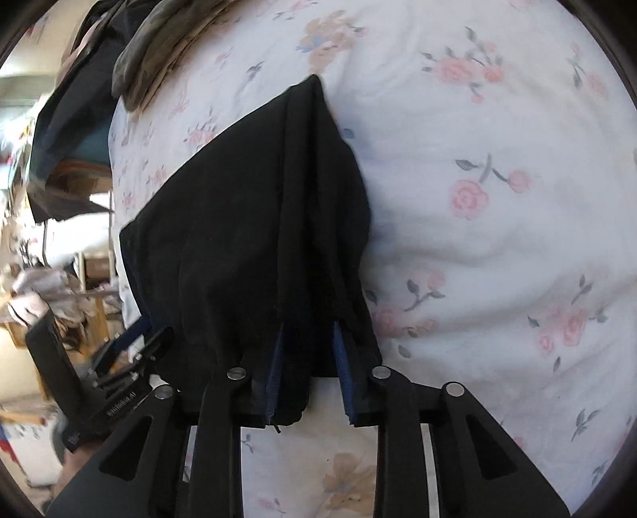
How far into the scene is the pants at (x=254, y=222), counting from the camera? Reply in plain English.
The photo places the pants at (x=254, y=222) at a depth of 13 cm.
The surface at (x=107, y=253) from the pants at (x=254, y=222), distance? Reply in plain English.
The distance from the surface at (x=107, y=253) to the pants at (x=254, y=222) is 253 cm.
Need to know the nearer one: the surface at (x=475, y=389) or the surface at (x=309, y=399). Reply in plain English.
Of the surface at (x=475, y=389) and the surface at (x=309, y=399), the one in front from the camera's view is the surface at (x=475, y=389).
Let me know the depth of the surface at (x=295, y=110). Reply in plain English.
The range from the camera to the surface at (x=295, y=110) is 11 cm.
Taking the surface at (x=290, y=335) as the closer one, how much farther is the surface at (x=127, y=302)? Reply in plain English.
Relative to the camera, the surface at (x=127, y=302) is deeper than the surface at (x=290, y=335) by 16 cm.
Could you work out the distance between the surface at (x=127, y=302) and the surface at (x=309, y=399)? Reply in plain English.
distance from the surface at (x=127, y=302) to the surface at (x=309, y=399) is roughly 29 cm
